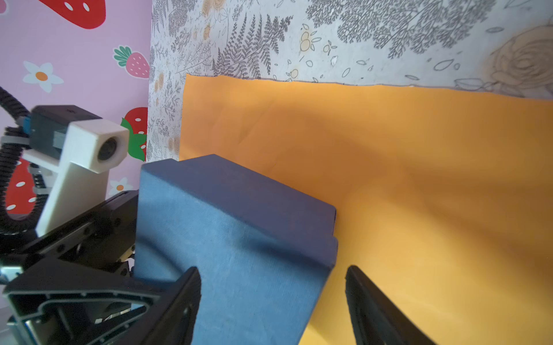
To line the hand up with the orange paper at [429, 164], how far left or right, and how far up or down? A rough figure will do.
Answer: Slide 4 inches to the right and 1 inch up.
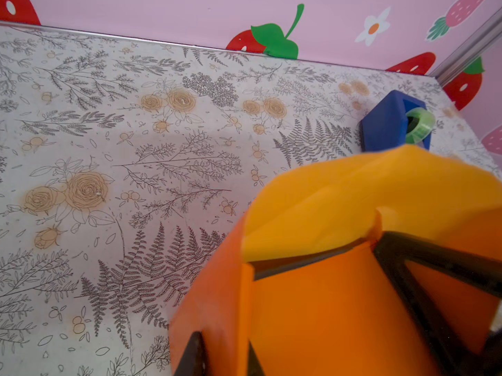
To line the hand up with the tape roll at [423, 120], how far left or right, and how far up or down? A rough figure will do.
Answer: Slide 11 inches to the right and 2 inches up.
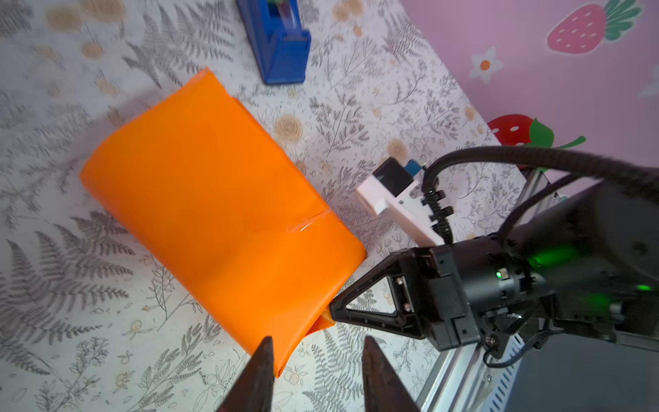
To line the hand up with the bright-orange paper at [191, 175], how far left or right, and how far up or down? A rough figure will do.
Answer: Slide 4 inches to the left and 1 inch up.
